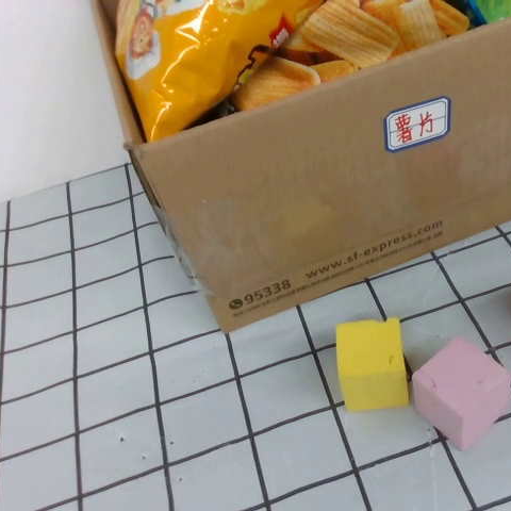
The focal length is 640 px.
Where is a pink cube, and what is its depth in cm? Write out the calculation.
Position in the image: (460, 388)
Edge pixels: (429, 360), (494, 421)
Span in the image = √((494 - 429)² + (421 - 360)²) = 89 px
Physical span ≈ 4.8 cm
Depth = focal length · physical span / span in the image = 640 · 4.8 / 89 = 34.5 cm
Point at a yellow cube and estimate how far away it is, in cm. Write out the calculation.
Position in the image: (371, 362)
Edge pixels: (366, 320), (376, 408)
Span in the image = √((376 - 366)² + (408 - 320)²) = 89 px
Physical span ≈ 4.9 cm
Depth = focal length · physical span / span in the image = 640 · 4.9 / 89 = 35.2 cm
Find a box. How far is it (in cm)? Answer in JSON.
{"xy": [290, 199], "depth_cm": 35.1}
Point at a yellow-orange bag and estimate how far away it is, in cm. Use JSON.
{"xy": [185, 52], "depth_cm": 32.8}
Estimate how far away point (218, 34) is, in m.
0.33
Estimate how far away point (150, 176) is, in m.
0.31
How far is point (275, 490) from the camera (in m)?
0.34
